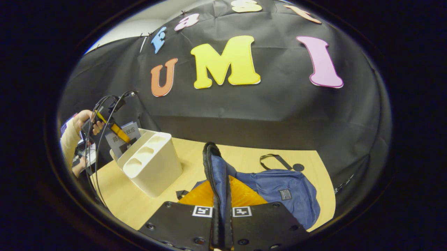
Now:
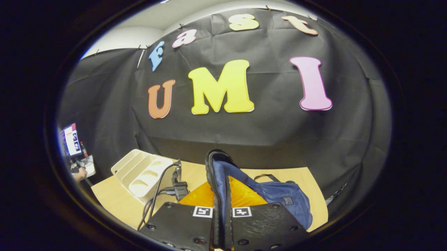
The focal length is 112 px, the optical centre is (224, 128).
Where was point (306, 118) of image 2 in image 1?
[316, 94]
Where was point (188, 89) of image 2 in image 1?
[191, 65]
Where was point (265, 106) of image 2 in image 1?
[272, 78]
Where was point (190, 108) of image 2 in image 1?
[192, 83]
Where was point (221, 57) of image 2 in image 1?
[224, 34]
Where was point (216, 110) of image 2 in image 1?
[220, 83]
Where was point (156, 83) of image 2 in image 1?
[158, 64]
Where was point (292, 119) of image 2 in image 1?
[302, 92]
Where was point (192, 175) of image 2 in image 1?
[193, 154]
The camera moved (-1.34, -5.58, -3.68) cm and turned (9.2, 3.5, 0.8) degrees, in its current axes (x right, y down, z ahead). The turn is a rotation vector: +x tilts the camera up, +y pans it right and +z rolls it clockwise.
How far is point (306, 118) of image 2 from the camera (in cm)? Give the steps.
Match in image 1: (316, 94)
Lens distortion: too large to triangulate
Estimated depth ≈ 39.2 cm
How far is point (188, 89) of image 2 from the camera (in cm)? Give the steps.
Match in image 1: (191, 65)
Lens distortion: too large to triangulate
Estimated depth ≈ 59.6 cm
